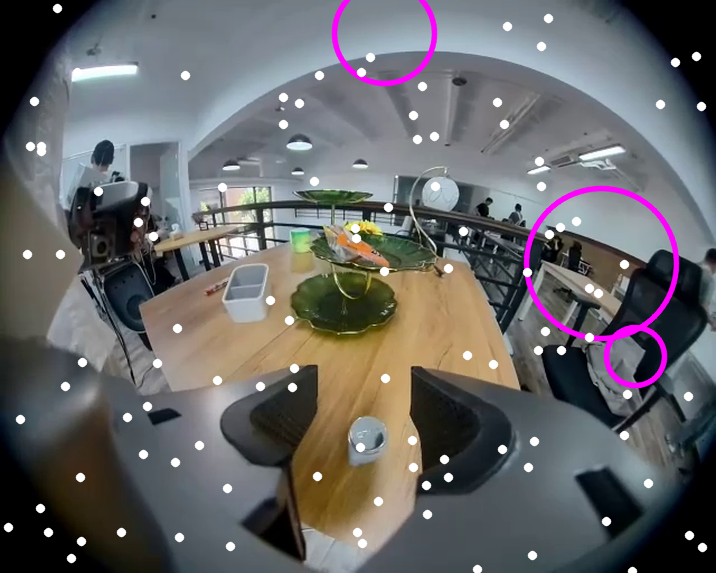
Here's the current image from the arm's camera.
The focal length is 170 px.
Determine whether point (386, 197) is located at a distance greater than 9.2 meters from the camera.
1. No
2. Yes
1
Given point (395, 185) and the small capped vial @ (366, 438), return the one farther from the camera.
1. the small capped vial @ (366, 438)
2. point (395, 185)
2
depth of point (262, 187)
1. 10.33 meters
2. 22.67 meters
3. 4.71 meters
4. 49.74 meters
3
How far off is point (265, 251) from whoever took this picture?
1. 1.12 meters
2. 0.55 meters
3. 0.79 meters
3
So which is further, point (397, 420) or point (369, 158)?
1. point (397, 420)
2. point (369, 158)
2
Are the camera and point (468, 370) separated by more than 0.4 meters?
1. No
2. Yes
1
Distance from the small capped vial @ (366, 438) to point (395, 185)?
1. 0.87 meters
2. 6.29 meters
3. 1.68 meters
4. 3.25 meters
2
